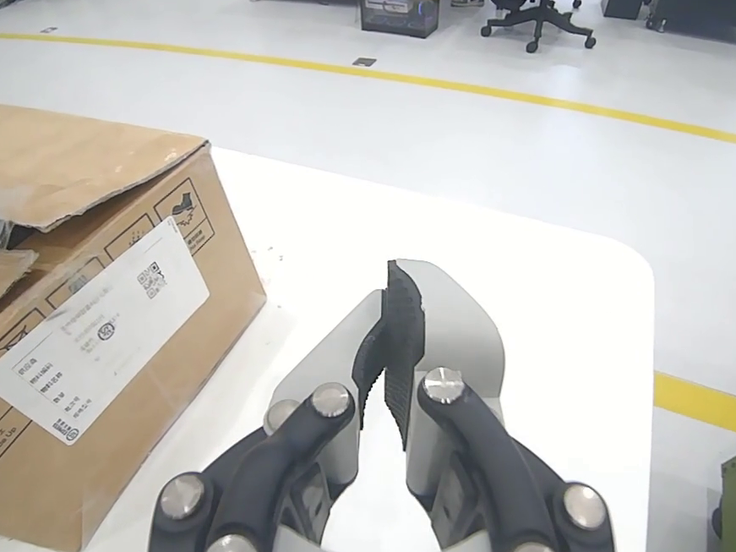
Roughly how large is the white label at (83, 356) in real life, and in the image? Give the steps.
True size: about 12.9 cm
Edges: (23, 413), (191, 256)
Size in the image = sqrt((191 - 23)^2 + (413 - 256)^2) = 230 px
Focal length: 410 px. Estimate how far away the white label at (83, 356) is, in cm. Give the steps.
Depth = focal length * true size / size in the image = 410 * 12.9 / 230 = 23.0 cm
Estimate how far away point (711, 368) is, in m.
1.012
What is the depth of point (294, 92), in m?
2.030
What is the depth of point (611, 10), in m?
2.698
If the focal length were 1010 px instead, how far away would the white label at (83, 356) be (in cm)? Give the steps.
Depth = focal length * true size / size in the image = 1010 * 12.9 / 230 = 56.6 cm
